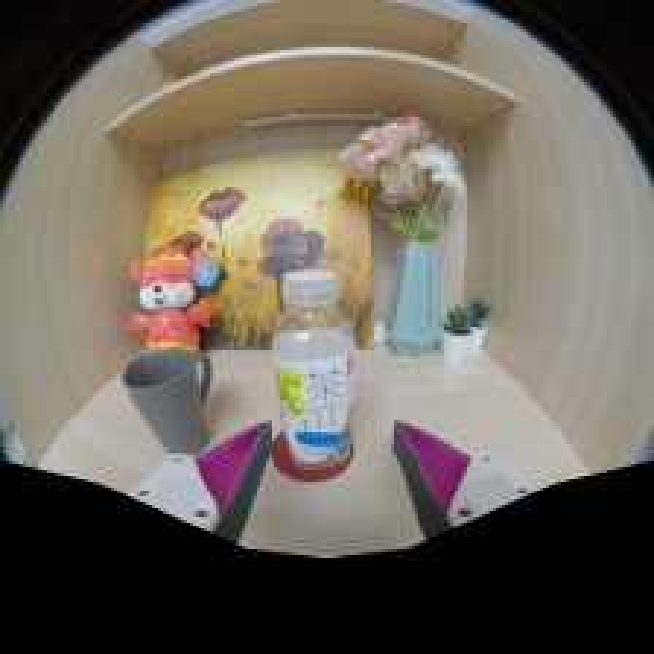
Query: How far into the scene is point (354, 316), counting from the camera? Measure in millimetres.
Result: 468
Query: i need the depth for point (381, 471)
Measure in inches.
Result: 8.7
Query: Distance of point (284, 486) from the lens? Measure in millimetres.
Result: 205
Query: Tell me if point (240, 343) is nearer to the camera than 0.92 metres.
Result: Yes
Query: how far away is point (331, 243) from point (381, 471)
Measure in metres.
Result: 0.374
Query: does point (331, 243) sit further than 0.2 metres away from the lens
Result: Yes
